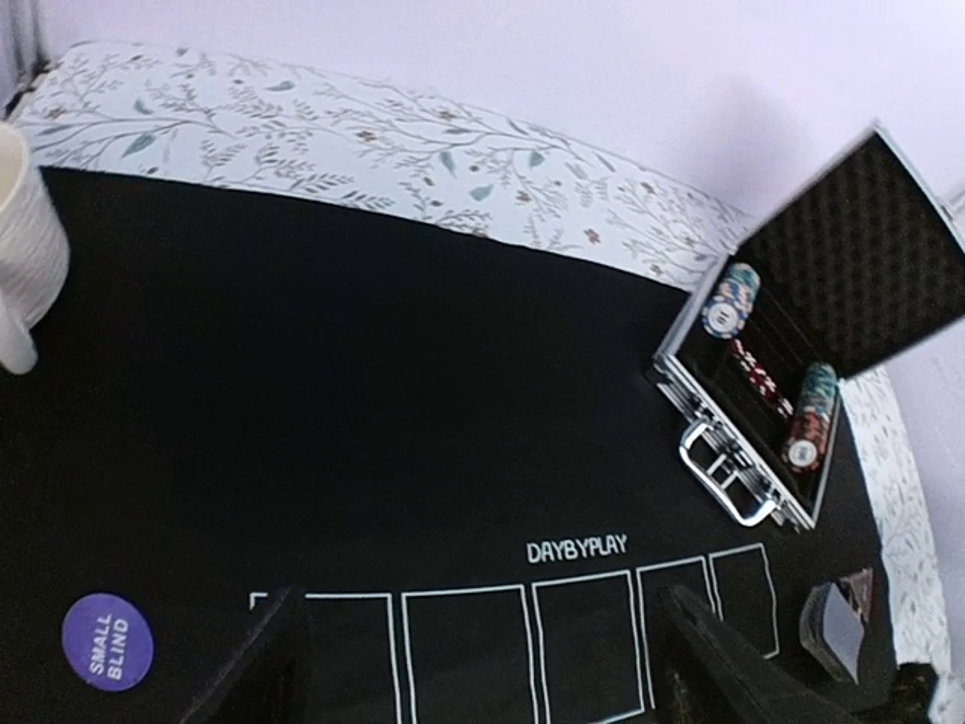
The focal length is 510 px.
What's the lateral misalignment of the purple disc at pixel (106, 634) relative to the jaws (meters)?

left by 0.171

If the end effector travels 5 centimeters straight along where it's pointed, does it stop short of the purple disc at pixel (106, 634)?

no

